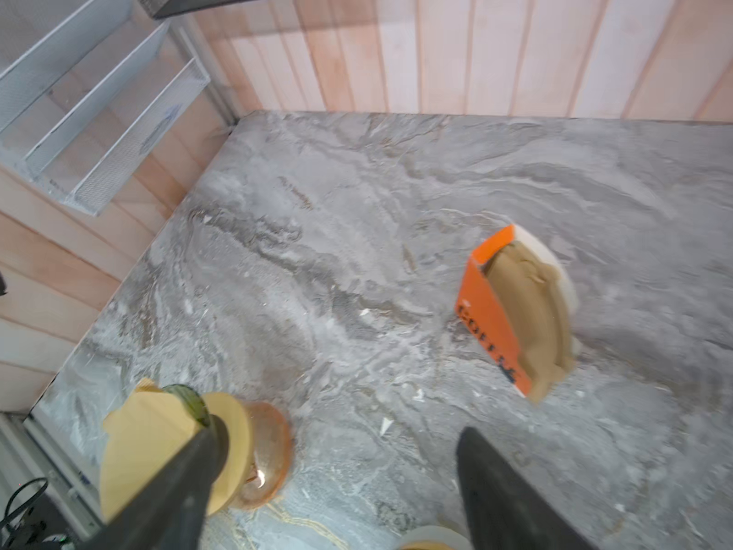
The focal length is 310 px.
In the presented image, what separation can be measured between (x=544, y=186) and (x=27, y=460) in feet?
2.832

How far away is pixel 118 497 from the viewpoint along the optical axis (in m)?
0.226

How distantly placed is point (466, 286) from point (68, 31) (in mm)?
620

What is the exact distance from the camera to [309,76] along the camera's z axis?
1.972 ft

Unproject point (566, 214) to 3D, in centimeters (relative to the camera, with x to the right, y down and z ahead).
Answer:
(25.3, -7.3, 42.4)

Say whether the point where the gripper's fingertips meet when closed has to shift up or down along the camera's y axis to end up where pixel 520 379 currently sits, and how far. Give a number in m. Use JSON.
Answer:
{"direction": "down", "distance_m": 0.048}

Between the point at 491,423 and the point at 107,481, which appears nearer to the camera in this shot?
the point at 107,481

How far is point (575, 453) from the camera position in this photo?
12.28 inches

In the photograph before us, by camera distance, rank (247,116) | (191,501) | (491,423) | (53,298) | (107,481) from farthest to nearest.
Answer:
1. (247,116)
2. (53,298)
3. (491,423)
4. (107,481)
5. (191,501)

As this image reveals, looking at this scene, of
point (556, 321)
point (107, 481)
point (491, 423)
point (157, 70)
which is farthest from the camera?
point (157, 70)

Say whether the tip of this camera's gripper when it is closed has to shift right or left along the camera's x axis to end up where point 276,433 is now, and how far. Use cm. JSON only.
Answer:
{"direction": "left", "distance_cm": 9.5}

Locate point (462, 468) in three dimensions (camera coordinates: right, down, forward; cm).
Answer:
(2.7, 5.3, 9.4)

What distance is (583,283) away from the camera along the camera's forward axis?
381 millimetres

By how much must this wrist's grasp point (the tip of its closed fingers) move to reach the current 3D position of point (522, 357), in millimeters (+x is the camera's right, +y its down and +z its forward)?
(154, 23, 210)

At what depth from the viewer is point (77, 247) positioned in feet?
1.764

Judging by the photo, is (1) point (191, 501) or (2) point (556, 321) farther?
(2) point (556, 321)

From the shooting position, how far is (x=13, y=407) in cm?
50.2

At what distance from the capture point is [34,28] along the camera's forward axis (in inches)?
16.30

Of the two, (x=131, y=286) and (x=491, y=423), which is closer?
(x=491, y=423)

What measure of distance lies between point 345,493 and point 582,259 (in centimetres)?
36.9

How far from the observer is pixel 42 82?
1.347 ft

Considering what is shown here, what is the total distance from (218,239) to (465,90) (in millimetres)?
491

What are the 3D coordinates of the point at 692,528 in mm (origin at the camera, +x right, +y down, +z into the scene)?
(256, 187, 279)

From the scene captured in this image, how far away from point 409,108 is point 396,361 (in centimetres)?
43.8

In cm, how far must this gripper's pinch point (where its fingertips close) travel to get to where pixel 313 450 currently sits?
30.2

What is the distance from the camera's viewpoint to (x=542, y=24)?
417mm

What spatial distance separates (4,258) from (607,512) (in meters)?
0.852
